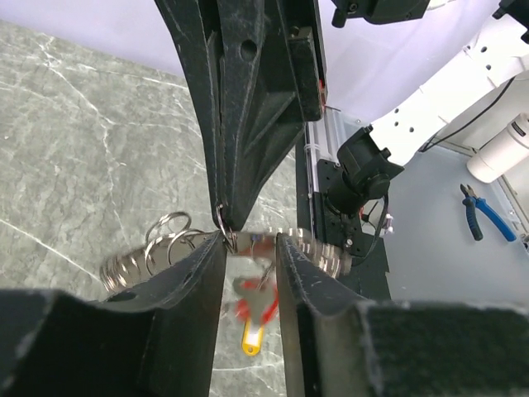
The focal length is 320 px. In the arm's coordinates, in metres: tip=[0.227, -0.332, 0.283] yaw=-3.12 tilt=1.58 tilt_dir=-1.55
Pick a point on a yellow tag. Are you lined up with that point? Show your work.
Yellow tag: pixel (252, 337)
Where the gripper would land if it went straight down: (245, 249)
Gap right in the image ≈ 0.073 m
Gap up in the image ≈ 0.040 m, ignoring height (the point only appears below the landing spot because of the viewpoint)
Image right, in the arm's axes = (cos(yaw), sin(yaw)) = (cos(-3.12), sin(-3.12)) = (-1.000, -0.022)
Image up, in the arm's axes = (-sin(yaw), cos(yaw)) = (0.022, -1.000)
Move = gap right * image right + gap up * image up = 0.073 * (-1.000, -0.022) + 0.040 * (0.022, -1.000) = (-0.072, -0.042) m
Goal = tip + move = (0.227, -0.332) + (-0.072, -0.042) = (0.155, -0.374) m
Length of the move = sqrt((-0.072)^2 + (-0.042)^2) = 0.083 m
Lined up (within 0.02 m)? 0.083 >= 0.02, so no
